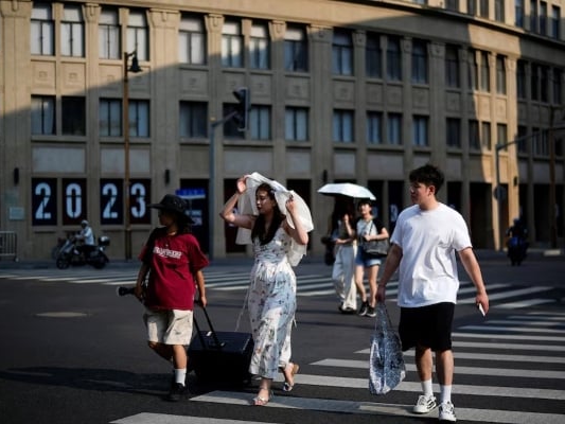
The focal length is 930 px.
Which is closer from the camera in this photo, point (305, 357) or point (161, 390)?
point (161, 390)

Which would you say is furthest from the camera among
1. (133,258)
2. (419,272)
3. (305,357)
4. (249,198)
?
(133,258)

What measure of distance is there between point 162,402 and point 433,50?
4407cm

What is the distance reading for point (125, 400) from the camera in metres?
7.96

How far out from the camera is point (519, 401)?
774cm

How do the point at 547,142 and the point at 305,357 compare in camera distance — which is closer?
the point at 305,357

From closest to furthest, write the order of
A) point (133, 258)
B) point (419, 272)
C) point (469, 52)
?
1. point (419, 272)
2. point (133, 258)
3. point (469, 52)

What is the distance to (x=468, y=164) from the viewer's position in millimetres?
51465

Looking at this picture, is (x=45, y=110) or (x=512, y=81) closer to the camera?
(x=45, y=110)

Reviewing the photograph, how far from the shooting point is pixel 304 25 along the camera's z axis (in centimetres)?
4483

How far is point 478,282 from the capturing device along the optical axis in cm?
711

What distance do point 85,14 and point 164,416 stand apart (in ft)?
114

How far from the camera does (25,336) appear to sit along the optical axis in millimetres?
12526

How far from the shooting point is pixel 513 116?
55.2m

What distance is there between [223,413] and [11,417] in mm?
1630

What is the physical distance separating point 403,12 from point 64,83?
60.4 ft

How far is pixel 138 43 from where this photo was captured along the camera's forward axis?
134 ft

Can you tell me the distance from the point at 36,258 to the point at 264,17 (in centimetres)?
1513

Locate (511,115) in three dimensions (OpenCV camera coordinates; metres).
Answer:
(13.67, -5.79, 55.03)

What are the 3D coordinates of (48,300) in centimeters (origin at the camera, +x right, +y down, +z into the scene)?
(-456, 172, 1829)

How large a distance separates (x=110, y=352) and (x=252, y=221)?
11.5ft

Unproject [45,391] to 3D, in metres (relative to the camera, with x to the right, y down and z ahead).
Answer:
(-2.11, 1.60, 8.34)

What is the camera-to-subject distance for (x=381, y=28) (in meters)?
47.2
